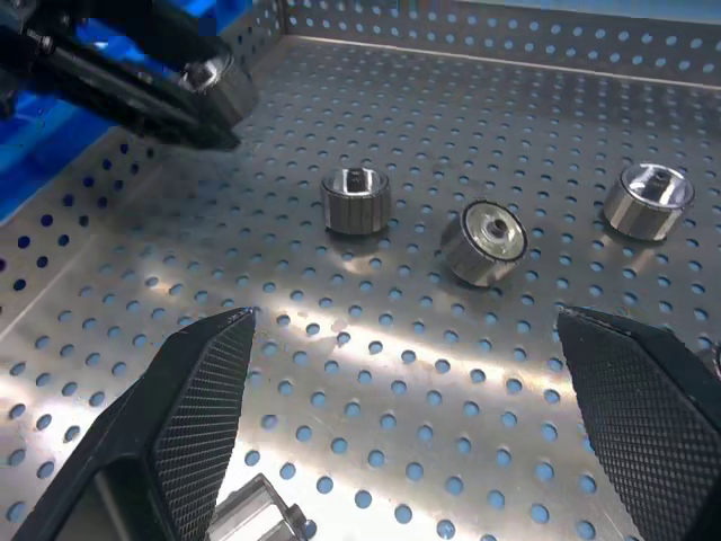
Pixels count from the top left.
The blue tray at pixel (x=33, y=147) vs the point at (x=115, y=136): is the first one nearer the camera? Write 1 for yes and 0 for no.
Answer:
1
What's the range from the camera to the roller at pixel (x=220, y=81)?
Answer:
roughly 20.0 centimeters
I need to know which of the point at (x=90, y=81) and the steel tray at pixel (x=373, y=338) is farther from the camera.
Answer:
the steel tray at pixel (x=373, y=338)
